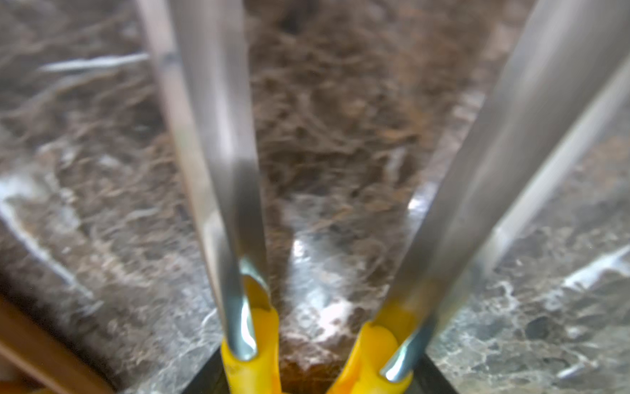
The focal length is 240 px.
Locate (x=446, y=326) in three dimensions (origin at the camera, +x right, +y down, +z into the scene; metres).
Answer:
(0.052, 0.047, 0.093)

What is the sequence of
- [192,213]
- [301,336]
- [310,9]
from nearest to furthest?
1. [310,9]
2. [192,213]
3. [301,336]

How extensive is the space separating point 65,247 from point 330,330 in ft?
0.333

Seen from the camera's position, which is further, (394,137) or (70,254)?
(70,254)

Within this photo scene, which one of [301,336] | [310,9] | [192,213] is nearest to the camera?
[310,9]

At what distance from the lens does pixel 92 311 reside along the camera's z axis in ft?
0.330

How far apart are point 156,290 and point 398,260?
0.091 metres

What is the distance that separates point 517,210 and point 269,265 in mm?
79

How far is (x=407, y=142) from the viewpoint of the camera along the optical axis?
64 mm

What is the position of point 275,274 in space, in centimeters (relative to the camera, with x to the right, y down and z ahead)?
(-1.4, 2.6, 8.7)

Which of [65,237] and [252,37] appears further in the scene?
[65,237]

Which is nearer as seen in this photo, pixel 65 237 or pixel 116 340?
pixel 65 237

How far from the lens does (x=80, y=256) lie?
8.8cm

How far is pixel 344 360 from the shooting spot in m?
0.107

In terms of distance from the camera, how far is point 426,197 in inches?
2.77

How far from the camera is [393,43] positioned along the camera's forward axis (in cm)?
5.5

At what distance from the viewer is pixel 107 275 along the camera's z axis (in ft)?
0.299

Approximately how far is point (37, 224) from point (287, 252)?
0.085 metres

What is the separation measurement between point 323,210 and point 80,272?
9.6 centimetres

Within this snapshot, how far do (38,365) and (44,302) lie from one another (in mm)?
23

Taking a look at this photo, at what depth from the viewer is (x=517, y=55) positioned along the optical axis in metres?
0.054

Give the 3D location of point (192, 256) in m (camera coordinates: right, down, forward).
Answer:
(-0.043, 0.019, 0.085)

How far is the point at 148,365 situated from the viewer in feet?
0.381
